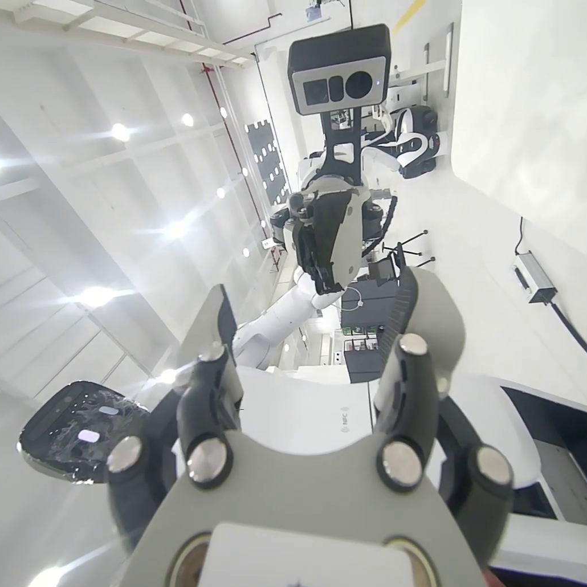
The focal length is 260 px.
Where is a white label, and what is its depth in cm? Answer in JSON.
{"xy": [251, 563], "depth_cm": 4.5}
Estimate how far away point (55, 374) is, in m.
3.342
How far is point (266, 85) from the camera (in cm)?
590.4
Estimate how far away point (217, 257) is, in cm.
579.6
